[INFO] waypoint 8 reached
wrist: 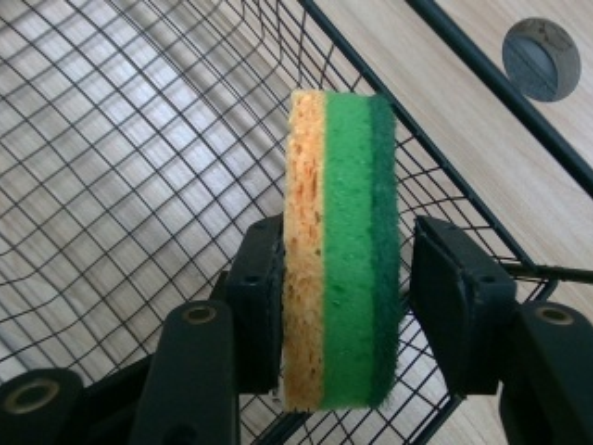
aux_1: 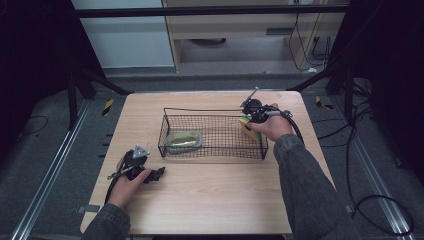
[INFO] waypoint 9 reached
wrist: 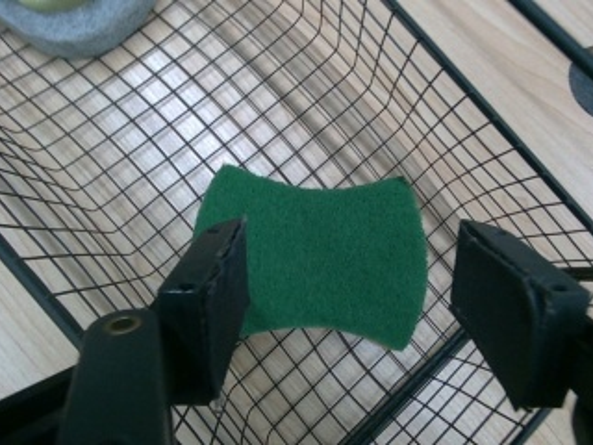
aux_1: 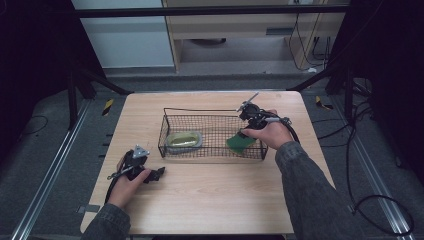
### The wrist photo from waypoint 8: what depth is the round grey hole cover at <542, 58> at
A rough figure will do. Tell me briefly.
Maybe 23 cm.

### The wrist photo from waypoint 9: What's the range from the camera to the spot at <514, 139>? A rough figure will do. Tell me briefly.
Estimated at 13 cm.

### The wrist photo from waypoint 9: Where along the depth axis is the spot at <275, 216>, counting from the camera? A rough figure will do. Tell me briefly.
17 cm, roughly.

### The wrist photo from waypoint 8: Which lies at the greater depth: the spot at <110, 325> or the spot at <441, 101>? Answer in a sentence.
The spot at <441, 101> is the more distant one.

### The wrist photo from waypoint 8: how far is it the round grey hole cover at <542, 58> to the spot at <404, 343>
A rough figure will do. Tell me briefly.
About 19 cm, straight-line.

